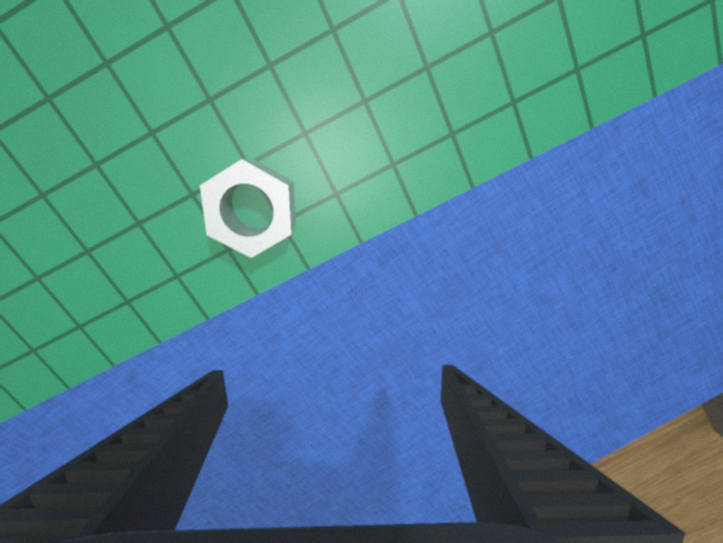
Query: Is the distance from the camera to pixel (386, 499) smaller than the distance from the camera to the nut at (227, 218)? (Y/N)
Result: N
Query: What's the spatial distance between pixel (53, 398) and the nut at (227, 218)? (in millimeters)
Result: 162
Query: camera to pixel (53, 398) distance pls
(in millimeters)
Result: 214
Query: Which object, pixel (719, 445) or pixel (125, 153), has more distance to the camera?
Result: pixel (719, 445)
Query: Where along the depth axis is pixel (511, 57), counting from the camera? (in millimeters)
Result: 167
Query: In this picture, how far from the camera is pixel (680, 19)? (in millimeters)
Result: 166
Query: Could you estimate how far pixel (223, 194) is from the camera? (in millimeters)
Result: 161
